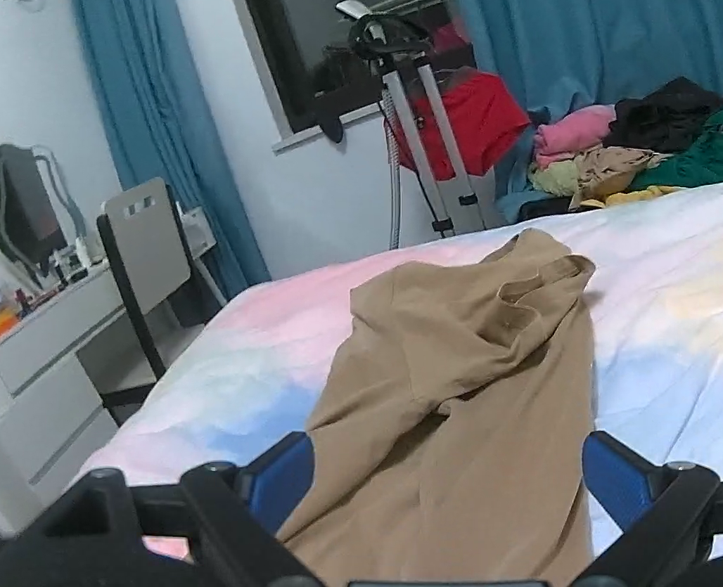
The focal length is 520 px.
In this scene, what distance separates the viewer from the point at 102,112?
1.90 m

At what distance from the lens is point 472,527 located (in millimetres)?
260

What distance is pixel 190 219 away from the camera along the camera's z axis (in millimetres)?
1810

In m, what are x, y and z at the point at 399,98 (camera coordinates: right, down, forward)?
(0.075, -0.447, 1.140)

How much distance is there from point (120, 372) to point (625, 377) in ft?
5.18

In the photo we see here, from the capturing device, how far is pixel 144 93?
180.2 cm

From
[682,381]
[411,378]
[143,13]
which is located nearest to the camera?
[682,381]

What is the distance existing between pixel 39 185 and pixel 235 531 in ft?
6.32

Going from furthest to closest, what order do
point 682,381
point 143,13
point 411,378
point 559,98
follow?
point 143,13 → point 559,98 → point 411,378 → point 682,381

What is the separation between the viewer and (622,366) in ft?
1.17

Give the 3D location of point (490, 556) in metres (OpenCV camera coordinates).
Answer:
(0.063, 0.136, 0.241)

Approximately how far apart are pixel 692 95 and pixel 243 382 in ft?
4.29

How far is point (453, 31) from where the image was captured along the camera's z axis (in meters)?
1.64

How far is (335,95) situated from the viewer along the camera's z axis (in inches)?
70.83

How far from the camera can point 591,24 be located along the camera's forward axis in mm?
1307

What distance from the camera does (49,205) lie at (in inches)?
63.48

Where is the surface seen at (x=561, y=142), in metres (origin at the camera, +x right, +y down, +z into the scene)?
(0.525, -0.414, 1.295)

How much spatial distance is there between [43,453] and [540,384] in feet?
4.04

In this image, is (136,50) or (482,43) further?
(136,50)

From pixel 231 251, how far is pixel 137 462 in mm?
1571

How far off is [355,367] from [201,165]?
1663 millimetres

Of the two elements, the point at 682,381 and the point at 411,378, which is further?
the point at 411,378
